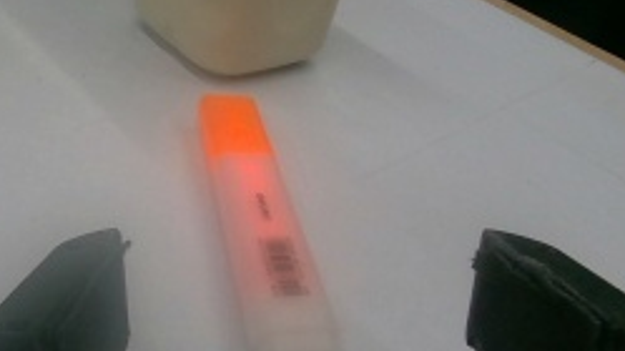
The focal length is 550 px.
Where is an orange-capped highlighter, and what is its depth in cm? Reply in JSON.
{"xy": [289, 332], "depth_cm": 14.5}
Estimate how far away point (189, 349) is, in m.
0.151
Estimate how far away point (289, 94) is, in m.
0.262
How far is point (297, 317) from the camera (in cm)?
14.8
